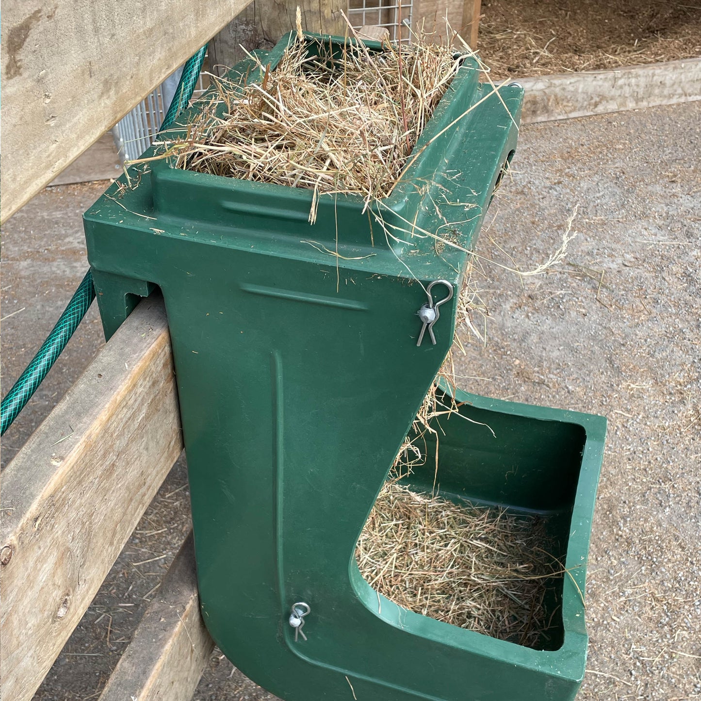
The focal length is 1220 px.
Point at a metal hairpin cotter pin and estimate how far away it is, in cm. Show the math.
Pixel: (432, 310)
Opposite edges: (420, 345), (443, 280)
Size in the image = √((443 − 420)² + (345 − 280)²) = 69 px
Physical size ≈ 5.2 cm
Depth = focal length × physical size ÷ size in the image = 1220 × 5.2 ÷ 69 = 91.9 cm
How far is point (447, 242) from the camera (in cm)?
94.3
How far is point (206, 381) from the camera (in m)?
1.020
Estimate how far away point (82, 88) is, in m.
0.837
